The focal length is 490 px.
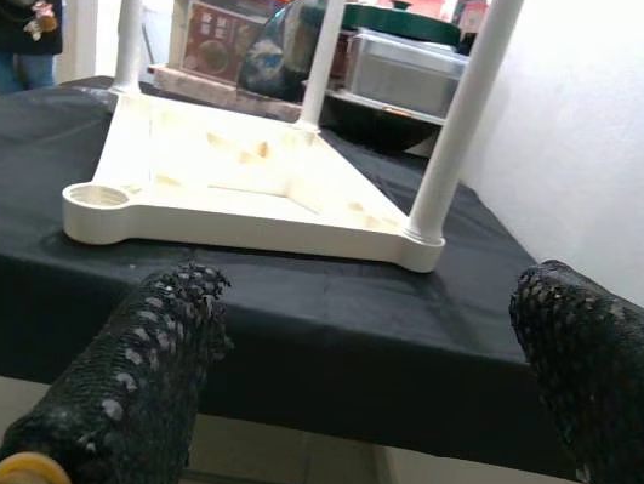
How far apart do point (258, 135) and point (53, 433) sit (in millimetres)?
772

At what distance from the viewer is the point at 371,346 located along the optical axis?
0.388m

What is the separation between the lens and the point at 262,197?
60.0 cm

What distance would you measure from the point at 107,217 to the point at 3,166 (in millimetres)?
213

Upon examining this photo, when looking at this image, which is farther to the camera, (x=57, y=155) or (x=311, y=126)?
(x=311, y=126)

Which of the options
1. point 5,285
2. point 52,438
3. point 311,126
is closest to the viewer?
point 52,438

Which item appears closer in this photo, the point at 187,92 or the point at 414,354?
the point at 414,354

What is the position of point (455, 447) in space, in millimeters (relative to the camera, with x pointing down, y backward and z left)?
(170, -405, -111)

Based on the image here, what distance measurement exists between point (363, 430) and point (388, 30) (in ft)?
3.004

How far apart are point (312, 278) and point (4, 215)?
0.910ft

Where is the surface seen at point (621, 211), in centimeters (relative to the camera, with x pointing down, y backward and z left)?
(-3.6, -58.4, -35.5)

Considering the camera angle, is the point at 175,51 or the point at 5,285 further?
the point at 175,51

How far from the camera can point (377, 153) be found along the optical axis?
1032 millimetres

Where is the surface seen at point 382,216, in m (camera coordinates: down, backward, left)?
(-0.029, -0.583, -0.072)

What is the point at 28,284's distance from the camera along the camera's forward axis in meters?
0.369

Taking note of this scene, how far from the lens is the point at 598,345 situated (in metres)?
0.073

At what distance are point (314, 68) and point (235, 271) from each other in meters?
0.572

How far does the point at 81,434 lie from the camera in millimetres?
60

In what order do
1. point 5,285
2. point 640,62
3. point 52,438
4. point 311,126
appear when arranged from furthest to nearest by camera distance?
1. point 311,126
2. point 640,62
3. point 5,285
4. point 52,438

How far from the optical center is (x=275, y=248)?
1.557 feet

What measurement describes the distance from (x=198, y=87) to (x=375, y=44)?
591 millimetres

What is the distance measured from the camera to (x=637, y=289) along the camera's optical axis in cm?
53.3

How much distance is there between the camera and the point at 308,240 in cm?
48.3
